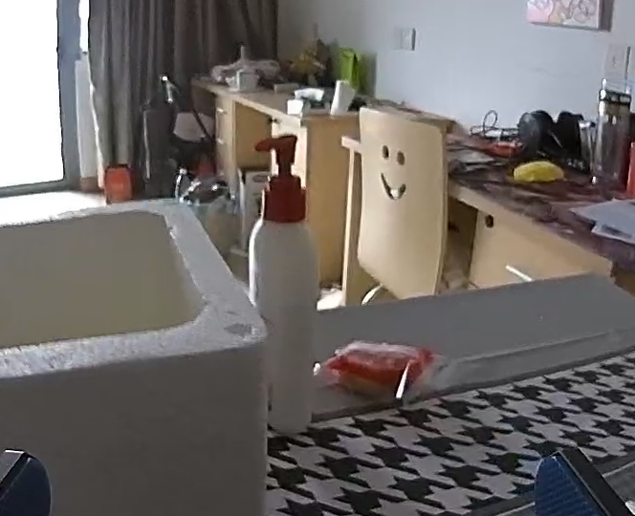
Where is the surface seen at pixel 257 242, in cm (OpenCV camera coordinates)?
(-3.7, -1.0, 36.2)

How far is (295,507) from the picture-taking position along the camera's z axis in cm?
32.7

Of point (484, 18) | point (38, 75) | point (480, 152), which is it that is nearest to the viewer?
point (480, 152)

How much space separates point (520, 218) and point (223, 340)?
0.838 meters

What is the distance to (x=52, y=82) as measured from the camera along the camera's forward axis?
3.376 m

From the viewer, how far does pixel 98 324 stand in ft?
1.058

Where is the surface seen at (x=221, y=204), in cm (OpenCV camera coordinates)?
(-42.2, -23.9, 257.1)

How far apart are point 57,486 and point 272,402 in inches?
8.35

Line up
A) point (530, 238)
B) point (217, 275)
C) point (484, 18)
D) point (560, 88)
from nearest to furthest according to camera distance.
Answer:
point (217, 275) → point (530, 238) → point (560, 88) → point (484, 18)

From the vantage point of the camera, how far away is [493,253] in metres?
1.046

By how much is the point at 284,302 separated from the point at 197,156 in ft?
9.473

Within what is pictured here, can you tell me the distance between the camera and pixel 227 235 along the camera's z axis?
8.672 feet

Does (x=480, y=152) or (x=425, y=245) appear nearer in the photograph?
(x=425, y=245)

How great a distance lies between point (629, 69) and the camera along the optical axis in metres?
1.280

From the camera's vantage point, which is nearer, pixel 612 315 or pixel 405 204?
pixel 612 315

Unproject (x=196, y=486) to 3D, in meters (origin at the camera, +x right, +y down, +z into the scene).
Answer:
(-0.045, 0.086, 0.207)

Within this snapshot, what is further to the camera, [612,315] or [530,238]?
[530,238]

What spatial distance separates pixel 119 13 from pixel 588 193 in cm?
309.2

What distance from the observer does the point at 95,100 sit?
3.356m

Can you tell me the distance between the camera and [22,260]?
299mm

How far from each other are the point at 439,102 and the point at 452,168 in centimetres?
101.6

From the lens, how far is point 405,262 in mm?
1305

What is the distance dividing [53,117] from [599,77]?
3224mm
